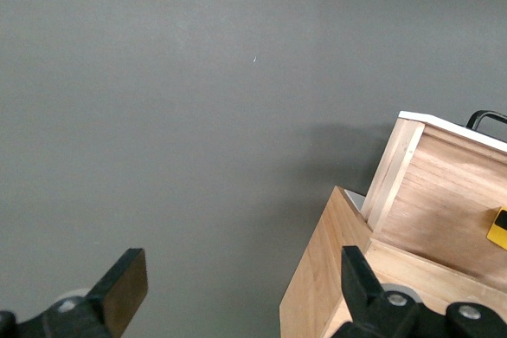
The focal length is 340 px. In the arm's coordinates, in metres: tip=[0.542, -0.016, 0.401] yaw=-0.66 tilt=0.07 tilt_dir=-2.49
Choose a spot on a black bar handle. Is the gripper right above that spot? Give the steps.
Black bar handle: pixel (478, 116)
Where the gripper would land: (264, 141)
Error right in the picture ≈ 0.266 m
Error up in the picture ≈ 0.049 m
Picture right, in the arm's axes = (cos(yaw), sin(yaw)) = (cos(-0.66), sin(-0.66)) = (0.790, -0.613)
Picture up, in the arm's axes = (-sin(yaw), cos(yaw)) = (0.613, 0.790)
Move = error right × picture right + error up × picture up = 0.266 × (0.790, -0.613) + 0.049 × (0.613, 0.790) = (0.240, -0.124) m
Goal = tip + move = (0.542, -0.016) + (0.240, -0.124) = (0.782, -0.140) m
Distance to move = √(0.240² + (-0.124)²) = 0.270 m
Lined up (within 0.02 m)? 0.270 ≥ 0.02, so no
